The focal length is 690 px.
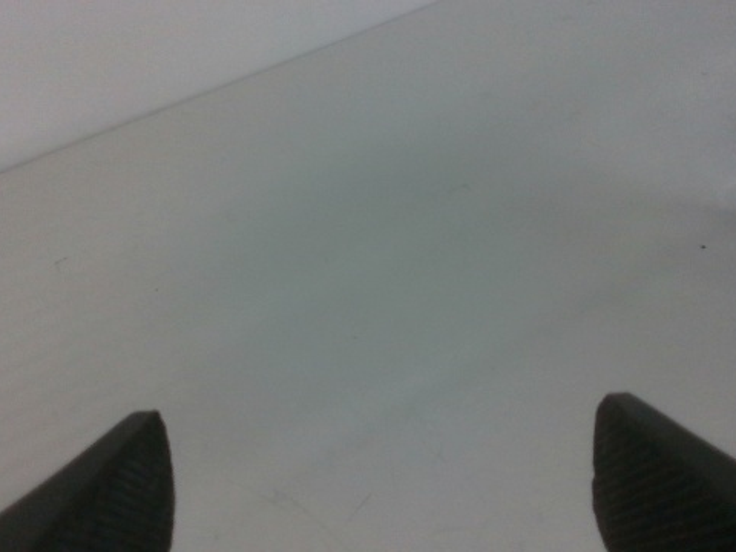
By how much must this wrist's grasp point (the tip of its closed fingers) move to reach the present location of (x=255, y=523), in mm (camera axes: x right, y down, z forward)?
(-58, 90, 219)

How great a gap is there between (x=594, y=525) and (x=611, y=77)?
14.57 inches

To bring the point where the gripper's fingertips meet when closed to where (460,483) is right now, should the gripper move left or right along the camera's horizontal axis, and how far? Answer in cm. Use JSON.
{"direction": "right", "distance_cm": 4.2}

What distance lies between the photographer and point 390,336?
1.338 ft

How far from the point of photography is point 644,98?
1.758ft

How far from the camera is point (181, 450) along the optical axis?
36.9 cm

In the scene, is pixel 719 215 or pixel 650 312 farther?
pixel 719 215

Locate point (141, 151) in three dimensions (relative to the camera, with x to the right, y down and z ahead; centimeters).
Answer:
(-17.7, -9.8, 54.4)

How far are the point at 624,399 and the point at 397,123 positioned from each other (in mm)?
451

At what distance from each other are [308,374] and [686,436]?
1.006 ft

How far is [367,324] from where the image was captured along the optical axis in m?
0.415

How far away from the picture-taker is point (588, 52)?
583mm

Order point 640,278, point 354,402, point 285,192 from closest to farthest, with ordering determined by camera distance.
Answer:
point 354,402, point 640,278, point 285,192

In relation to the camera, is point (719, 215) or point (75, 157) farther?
point (75, 157)

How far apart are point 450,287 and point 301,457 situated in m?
0.140

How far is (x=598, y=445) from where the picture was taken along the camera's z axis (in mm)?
118

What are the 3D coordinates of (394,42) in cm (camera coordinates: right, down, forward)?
(2.4, -20.9, 62.0)

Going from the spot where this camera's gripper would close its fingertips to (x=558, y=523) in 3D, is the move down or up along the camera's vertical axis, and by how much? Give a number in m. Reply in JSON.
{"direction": "down", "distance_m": 0.085}

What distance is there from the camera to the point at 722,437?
35.0 cm

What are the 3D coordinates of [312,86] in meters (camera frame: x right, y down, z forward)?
(-0.047, -0.159, 0.585)

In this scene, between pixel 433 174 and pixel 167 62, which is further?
pixel 167 62

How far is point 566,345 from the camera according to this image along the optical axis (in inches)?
15.47

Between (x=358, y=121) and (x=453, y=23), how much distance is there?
0.526 ft

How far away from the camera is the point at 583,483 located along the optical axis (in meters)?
0.340

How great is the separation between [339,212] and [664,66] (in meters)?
0.297

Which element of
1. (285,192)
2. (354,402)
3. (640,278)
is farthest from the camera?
(285,192)

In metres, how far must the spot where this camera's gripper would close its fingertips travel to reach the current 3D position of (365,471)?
0.242
